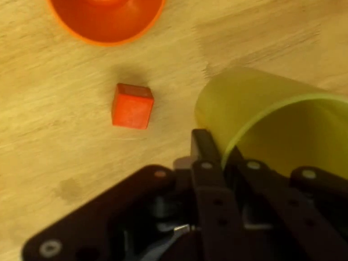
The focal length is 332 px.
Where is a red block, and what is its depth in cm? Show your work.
Location: (131, 107)
Opposite edges: (129, 127), (135, 85)
Apparent size = sqrt((135 - 129)**2 + (127 - 85)**2) = 42 px
True size ~ 4.4 cm
Depth = focal length * true size / apparent size = 332 * 4.4 / 42 = 34.8 cm
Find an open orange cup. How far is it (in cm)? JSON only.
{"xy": [111, 12], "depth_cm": 28.4}
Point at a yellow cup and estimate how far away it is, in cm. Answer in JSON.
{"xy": [246, 98], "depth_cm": 15.4}
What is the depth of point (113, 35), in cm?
24.6
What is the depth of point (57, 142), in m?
0.374
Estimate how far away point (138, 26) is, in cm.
23.7
